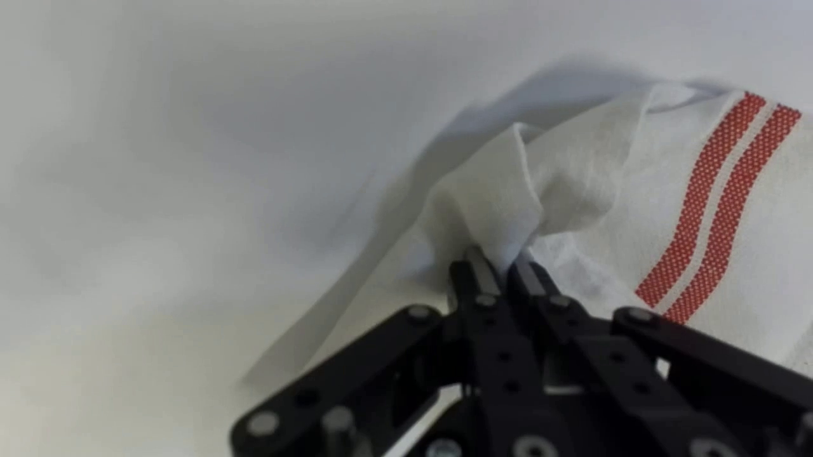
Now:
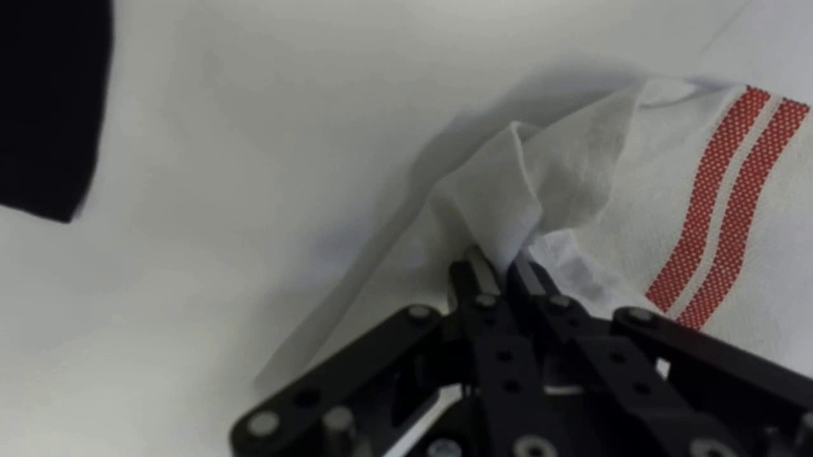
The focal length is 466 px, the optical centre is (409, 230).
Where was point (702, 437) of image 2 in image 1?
on the gripper
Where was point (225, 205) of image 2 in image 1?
out of view
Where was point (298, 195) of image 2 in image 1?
out of view
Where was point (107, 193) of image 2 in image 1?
out of view
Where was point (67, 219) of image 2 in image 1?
out of view
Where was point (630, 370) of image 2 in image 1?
on the gripper
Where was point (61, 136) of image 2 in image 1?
out of view
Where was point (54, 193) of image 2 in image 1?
out of view
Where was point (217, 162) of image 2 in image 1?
out of view
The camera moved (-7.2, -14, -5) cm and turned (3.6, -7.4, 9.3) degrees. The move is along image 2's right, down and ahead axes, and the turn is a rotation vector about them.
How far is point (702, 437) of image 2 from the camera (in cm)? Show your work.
Match in image 1: it moves with the camera, so can't triangulate
Depth: about 7.5 cm
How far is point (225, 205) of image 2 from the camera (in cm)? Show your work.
Match in image 1: out of view, so can't triangulate
Depth: about 17.6 cm
